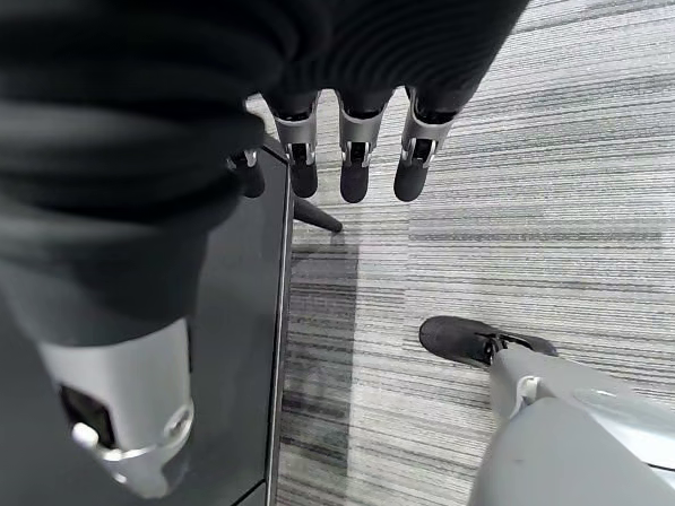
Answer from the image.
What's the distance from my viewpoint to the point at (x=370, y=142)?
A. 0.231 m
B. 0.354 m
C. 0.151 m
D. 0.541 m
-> C. 0.151 m
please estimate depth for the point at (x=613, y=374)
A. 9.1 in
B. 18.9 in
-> B. 18.9 in
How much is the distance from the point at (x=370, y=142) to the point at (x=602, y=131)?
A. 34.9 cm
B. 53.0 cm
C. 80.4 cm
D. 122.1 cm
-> B. 53.0 cm
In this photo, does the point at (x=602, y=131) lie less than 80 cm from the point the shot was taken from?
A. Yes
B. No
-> A. Yes
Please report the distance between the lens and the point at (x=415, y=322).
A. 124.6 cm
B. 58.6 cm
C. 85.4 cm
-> B. 58.6 cm
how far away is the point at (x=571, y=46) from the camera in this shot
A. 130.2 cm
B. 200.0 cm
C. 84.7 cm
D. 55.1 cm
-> D. 55.1 cm
